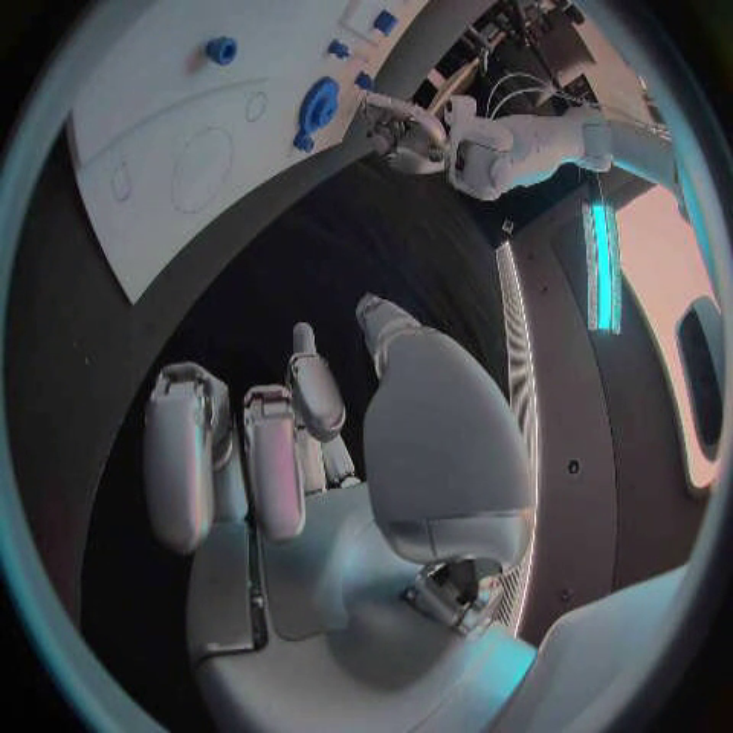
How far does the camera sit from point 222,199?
0.151m

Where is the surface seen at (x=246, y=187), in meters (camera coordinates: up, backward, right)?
(0.158, -0.175, -0.125)

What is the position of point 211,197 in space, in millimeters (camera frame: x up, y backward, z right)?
(123, -136, -136)

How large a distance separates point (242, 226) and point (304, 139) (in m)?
0.126

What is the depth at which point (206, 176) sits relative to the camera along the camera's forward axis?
114mm

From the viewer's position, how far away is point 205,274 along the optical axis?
0.689ft

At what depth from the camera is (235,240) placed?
239 mm

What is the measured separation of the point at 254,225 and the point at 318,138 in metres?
0.143

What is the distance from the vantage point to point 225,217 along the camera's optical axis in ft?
0.617

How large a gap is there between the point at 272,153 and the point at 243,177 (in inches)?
1.74

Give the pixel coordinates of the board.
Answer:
(184,124)

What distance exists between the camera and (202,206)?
0.433ft

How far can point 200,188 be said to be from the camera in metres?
0.116

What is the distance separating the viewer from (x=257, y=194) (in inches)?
8.65

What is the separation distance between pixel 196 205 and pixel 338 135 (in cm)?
28.0
